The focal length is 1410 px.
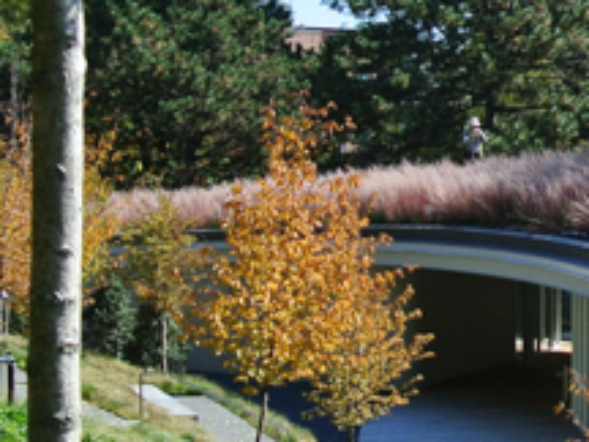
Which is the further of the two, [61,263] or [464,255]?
[464,255]

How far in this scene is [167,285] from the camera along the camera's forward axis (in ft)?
98.8

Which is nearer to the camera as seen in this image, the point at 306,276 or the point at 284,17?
the point at 306,276

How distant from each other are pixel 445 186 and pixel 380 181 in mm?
2616

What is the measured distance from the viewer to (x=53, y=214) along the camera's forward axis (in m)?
3.69

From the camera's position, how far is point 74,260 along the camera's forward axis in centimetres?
375

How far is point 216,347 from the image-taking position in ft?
59.6

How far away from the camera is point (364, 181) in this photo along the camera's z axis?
110 feet

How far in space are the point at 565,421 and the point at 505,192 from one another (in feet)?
16.7

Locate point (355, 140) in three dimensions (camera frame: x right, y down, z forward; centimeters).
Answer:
(205, -266, 4710)

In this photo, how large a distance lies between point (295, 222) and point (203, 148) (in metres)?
27.5

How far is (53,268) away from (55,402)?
0.34m

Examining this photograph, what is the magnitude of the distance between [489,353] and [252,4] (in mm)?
16966

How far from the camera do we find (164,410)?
23.4 meters

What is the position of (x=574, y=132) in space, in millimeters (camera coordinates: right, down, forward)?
(8537, -2751, 42798)

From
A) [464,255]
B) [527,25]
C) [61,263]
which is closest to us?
[61,263]

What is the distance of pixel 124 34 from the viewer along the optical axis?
146ft

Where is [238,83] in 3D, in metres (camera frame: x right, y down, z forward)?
(-1.69, -4.29, 45.18)

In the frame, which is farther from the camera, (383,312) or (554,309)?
(554,309)

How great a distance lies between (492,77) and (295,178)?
26.1m

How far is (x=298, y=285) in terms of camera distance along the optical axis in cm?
1777

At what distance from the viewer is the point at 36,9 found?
3.82m

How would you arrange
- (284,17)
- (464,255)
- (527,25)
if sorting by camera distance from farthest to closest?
(284,17) > (527,25) > (464,255)
